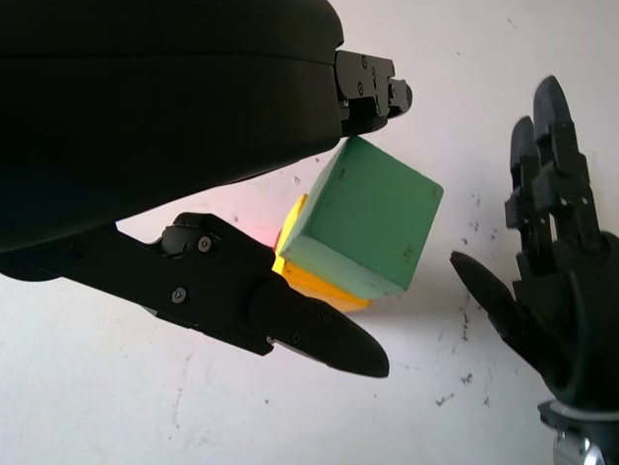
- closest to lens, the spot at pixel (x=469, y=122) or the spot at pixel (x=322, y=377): the spot at pixel (x=322, y=377)
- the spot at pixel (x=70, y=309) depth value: 26.1 cm
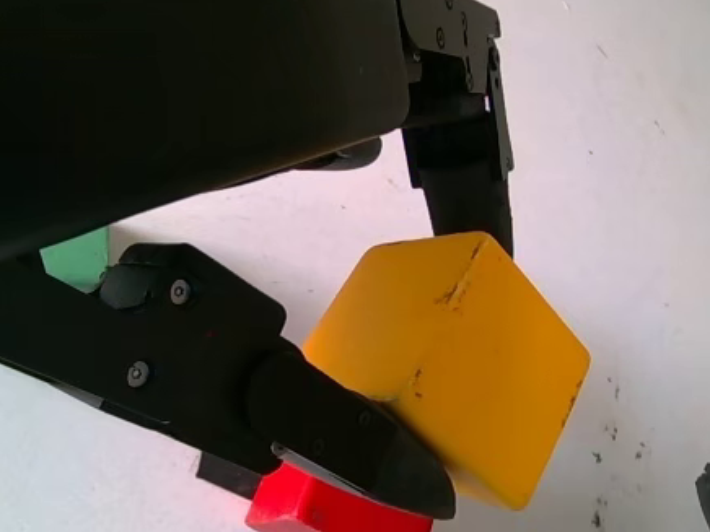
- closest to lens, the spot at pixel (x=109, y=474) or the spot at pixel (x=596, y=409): the spot at pixel (x=109, y=474)
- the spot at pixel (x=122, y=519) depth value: 21.7 cm
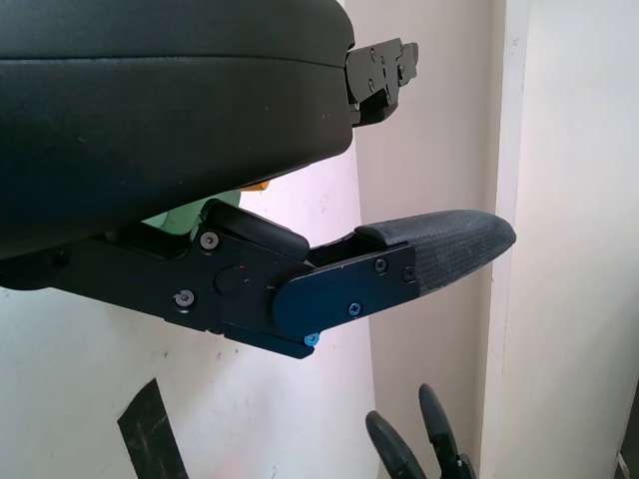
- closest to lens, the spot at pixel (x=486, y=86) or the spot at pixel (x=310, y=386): the spot at pixel (x=310, y=386)
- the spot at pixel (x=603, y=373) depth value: 71.8 cm
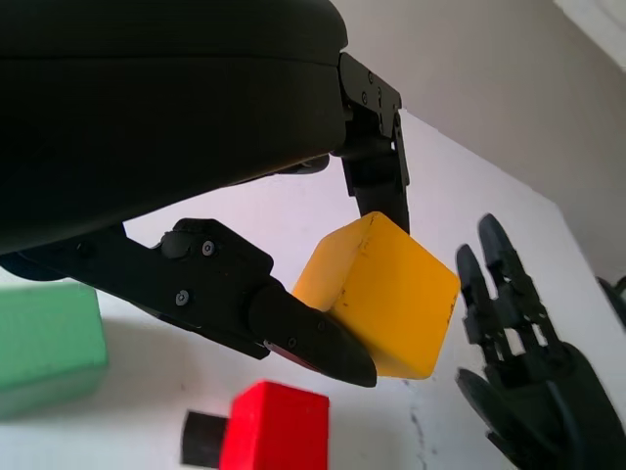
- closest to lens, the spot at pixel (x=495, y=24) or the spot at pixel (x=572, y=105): the spot at pixel (x=495, y=24)
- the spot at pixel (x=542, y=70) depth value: 57.3 cm
